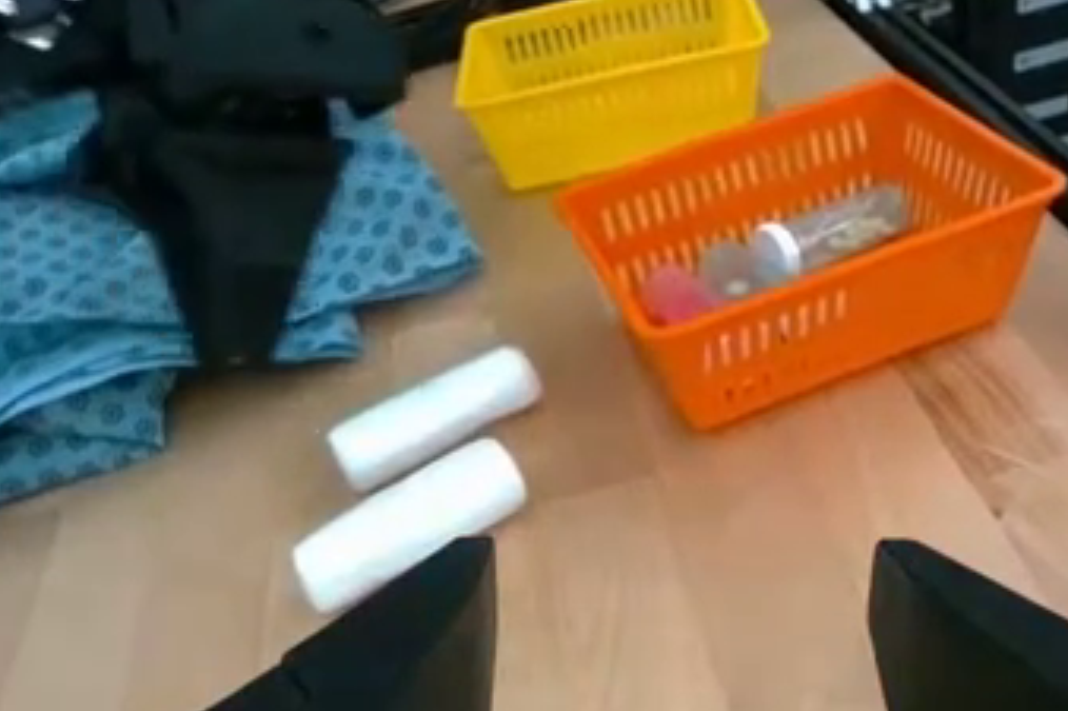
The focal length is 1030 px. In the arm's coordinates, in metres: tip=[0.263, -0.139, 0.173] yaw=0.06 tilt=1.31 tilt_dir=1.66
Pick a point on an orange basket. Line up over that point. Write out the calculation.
Orange basket: pixel (927, 285)
Where the gripper would land: below the image
Offset right in the image ≈ 0.098 m
Offset up in the image ≈ 0.239 m
Image right, in the arm's axes = (cos(yaw), sin(yaw)) = (cos(0.06), sin(0.06)) = (0.998, 0.060)
Image up, in the arm's axes = (-sin(yaw), cos(yaw)) = (-0.060, 0.998)
Move = offset right × image right + offset up × image up = 0.098 × (0.998, 0.060) + 0.239 × (-0.060, 0.998) = (0.083, 0.244) m
Target = tip + move = (0.263, -0.139) + (0.083, 0.244) = (0.346, 0.105) m
Distance to move = √(0.083² + 0.244²) = 0.258 m
Already lined up (within 0.02 m)? 0.258 ≥ 0.02, so no
